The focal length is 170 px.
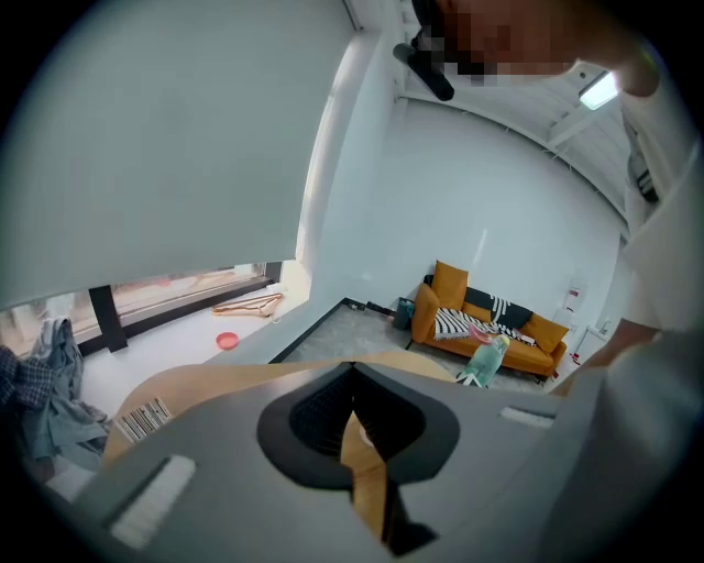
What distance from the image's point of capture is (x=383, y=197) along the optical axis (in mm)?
1741

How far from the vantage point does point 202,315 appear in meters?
0.593

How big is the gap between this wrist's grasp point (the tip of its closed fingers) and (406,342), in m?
1.642

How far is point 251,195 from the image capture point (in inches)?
23.17

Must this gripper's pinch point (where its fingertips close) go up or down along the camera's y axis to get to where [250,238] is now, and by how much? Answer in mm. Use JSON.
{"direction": "up", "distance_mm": 241}

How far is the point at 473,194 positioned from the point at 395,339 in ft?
5.892

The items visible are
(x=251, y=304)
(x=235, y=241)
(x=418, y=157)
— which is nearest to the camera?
(x=235, y=241)

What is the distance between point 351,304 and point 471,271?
1.457 metres

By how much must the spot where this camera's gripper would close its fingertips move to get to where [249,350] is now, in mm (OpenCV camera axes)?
(-442, 245, 501)

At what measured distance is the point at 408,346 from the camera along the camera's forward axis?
1.463 m

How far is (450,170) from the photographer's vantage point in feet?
4.876

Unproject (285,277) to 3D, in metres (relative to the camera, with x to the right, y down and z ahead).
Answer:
(-0.440, -0.017, 1.065)

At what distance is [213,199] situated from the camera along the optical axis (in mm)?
454

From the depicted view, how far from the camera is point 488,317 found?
148.2 centimetres

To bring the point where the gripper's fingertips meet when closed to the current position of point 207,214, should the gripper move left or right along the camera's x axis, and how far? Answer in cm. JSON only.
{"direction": "left", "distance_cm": 51.3}

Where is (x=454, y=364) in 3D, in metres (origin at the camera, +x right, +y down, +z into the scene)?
(0.962, 0.786, 1.299)

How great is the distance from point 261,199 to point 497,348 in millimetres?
986

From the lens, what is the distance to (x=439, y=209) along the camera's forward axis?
1.612 m

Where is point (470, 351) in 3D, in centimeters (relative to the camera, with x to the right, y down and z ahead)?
(102.4, 61.4, 118.6)

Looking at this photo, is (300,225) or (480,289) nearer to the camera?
(300,225)

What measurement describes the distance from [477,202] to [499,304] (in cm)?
118.3

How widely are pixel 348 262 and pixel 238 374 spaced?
1.369 metres

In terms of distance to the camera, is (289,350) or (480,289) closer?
(289,350)

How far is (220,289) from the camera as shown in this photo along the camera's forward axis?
0.746 meters

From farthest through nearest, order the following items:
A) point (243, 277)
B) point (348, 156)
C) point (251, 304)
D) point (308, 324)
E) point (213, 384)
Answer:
point (308, 324) > point (243, 277) > point (348, 156) > point (251, 304) > point (213, 384)

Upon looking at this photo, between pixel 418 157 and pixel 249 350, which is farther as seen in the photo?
pixel 418 157

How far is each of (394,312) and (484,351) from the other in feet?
5.451
